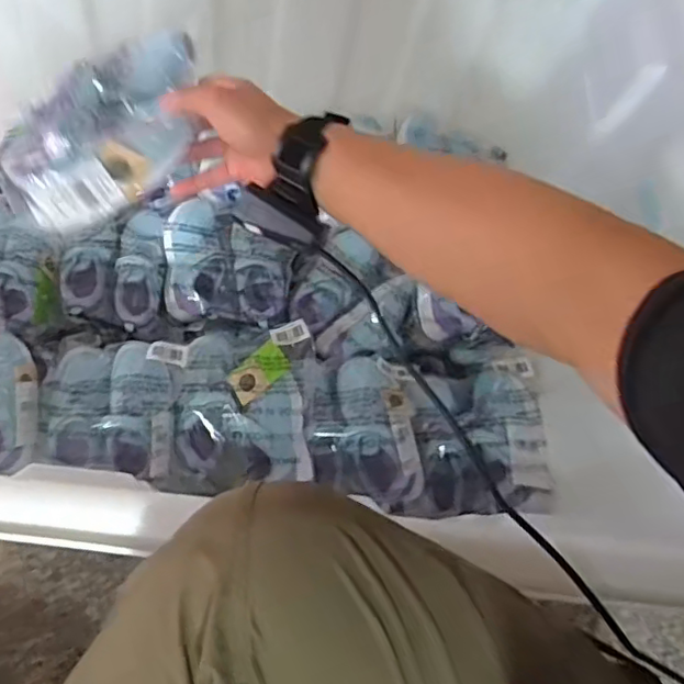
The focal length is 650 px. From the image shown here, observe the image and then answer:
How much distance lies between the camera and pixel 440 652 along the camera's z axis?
0.366m

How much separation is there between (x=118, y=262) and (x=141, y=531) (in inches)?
20.27

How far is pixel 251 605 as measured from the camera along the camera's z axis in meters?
0.334

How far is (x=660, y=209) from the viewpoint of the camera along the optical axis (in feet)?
2.279

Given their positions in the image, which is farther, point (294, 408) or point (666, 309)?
point (294, 408)

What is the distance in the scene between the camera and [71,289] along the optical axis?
33.65 inches

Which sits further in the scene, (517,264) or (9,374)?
(9,374)

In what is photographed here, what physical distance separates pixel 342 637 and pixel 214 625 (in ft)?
0.205

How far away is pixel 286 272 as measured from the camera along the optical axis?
0.914 meters

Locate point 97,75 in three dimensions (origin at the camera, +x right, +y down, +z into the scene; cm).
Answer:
(-22.4, -24.7, 54.8)

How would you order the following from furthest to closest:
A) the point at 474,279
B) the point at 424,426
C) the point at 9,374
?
the point at 424,426 > the point at 9,374 > the point at 474,279

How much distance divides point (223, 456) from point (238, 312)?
8.40 inches

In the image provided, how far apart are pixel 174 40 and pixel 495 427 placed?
0.620 meters

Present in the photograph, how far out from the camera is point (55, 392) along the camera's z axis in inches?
31.71

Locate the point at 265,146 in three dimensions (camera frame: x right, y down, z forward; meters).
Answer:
(-0.058, -0.146, 0.473)

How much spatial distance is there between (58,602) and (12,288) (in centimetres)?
50.7

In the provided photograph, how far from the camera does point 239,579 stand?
1.104ft

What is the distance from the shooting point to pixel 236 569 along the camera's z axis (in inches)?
13.31

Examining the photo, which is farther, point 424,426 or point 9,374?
point 424,426

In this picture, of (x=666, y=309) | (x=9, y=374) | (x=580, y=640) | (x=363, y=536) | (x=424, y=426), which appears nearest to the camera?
(x=666, y=309)

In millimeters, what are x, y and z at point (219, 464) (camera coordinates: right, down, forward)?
(-156, 150, 814)

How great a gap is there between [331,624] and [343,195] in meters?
0.260

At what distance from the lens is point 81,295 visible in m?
0.856
